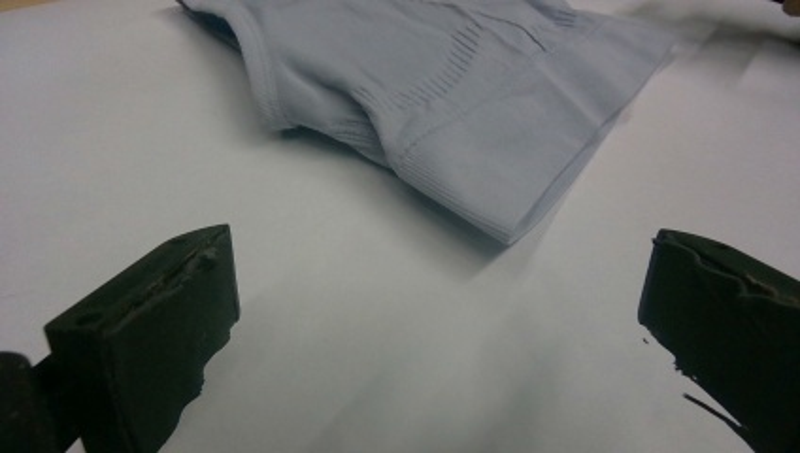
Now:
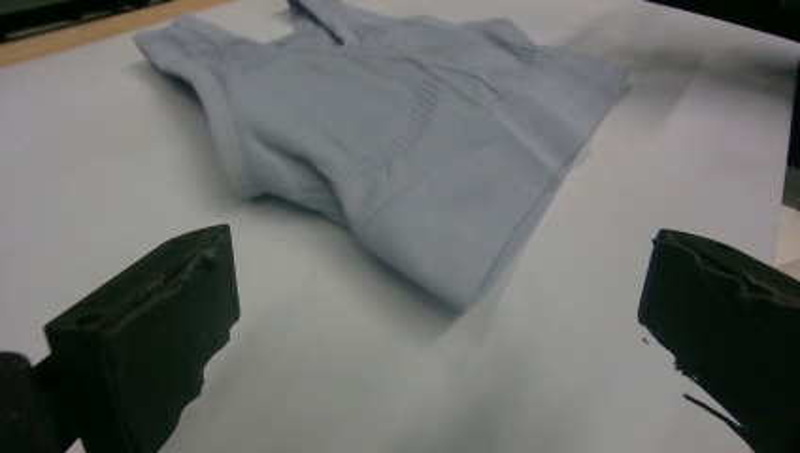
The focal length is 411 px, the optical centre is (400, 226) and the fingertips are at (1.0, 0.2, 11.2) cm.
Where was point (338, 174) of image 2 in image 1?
[376, 104]
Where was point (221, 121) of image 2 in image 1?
[255, 50]
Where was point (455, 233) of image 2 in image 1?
[495, 171]
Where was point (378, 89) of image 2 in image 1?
[415, 32]
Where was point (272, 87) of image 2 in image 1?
[308, 22]
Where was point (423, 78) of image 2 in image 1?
[463, 24]
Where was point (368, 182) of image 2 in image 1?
[406, 115]
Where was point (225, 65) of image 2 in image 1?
[259, 2]
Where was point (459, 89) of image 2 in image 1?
[500, 37]
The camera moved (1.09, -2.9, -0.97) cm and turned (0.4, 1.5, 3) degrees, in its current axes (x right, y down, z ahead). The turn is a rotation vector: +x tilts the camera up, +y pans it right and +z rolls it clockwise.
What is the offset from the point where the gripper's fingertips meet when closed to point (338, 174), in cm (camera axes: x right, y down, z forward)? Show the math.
In image 1: (376, 104)
Lens distortion: small
Corrected for the turn = (376, 104) rotated by (-0.4, -1.5, -3) degrees = (359, 109)
Disparity in y = 109 - 174 = -65 px
Pixels from centre = 109 - 226 = -117 px
Depth = (focal length * move down - pixels from centre * move ahead) / disparity = (411 * (-2.9) - (-117) * (-0.97)) / (-65) = (-1191.9 - 113.49) / (-65) = -1305.39 / (-65) = 20.1 cm
Right of the camera = (x - centre x) * depth / focal length = (338 - 400) * 20.1 / 411 = -3.0 cm
Down from the camera = (y - centre y) * depth / focal length = (174 - 226) * 20.1 / 411 = -2.5 cm
From the fingertips = (right, down, depth) - fingertips = (-3.0, -2.5, 20.1) - (1.0, 0.2, 11.2) = (-4.0, -2.7, 8.9) cm
Is that point where the fingertips would close? no
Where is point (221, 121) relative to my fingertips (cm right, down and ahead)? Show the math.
In image 1: (255, 50)
Lens distortion: small
Corrected for the turn = (255, 50) rotated by (-0.4, -1.5, -3) degrees = (234, 60)
Disparity in y = 60 - 121 = -61 px
Pixels from centre = 60 - 226 = -166 px
Depth = (focal length * move down - pixels from centre * move ahead) / disparity = (411 * (-2.9) - (-166) * (-0.97)) / (-61) = (-1191.9 - 161.02) / (-61) = -1352.92 / (-61) = 22.2 cm
Right of the camera = (x - centre x) * depth / focal length = (221 - 400) * 22.2 / 411 = -9.7 cm
Down from the camera = (y - centre y) * depth / focal length = (121 - 226) * 22.2 / 411 = -5.7 cm
From the fingertips = (right, down, depth) - fingertips = (-9.7, -5.7, 22.2) - (1.0, 0.2, 11.2) = (-10.7, -5.9, 11.0) cm
Is that point where the fingertips would close? no
